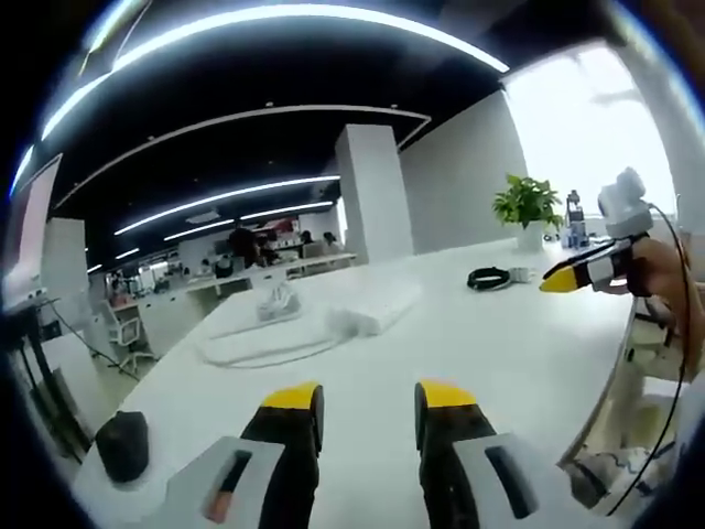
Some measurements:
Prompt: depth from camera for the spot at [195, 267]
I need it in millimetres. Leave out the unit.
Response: 4336

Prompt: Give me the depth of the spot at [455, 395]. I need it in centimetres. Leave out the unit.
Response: 8.6

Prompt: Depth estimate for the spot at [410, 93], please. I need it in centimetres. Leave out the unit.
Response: 219.4

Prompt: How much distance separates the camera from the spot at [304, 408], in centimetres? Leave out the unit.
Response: 8.1

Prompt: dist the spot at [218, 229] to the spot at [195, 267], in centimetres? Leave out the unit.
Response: 102.5

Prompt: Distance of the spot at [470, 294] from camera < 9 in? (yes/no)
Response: No.

